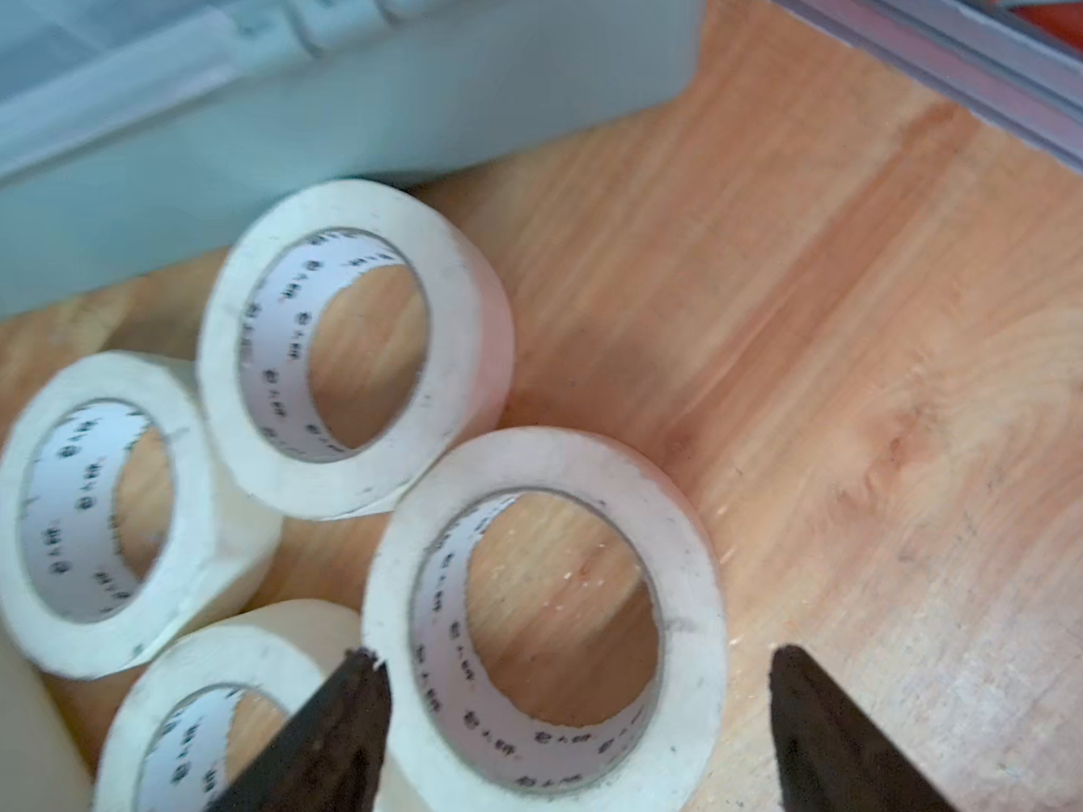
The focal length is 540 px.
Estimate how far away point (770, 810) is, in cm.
17.4
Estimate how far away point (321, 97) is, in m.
0.16
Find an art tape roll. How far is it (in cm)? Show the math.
Position in the image: (550, 793)
Edges: (367, 645), (725, 645)
Size in the image = 725 - 367 = 358 px
Actual size ~ 11.3 cm
Distance = focal length * actual size / size in the image = 540 * 11.3 / 358 = 17.0 cm
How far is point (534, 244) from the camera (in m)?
0.22
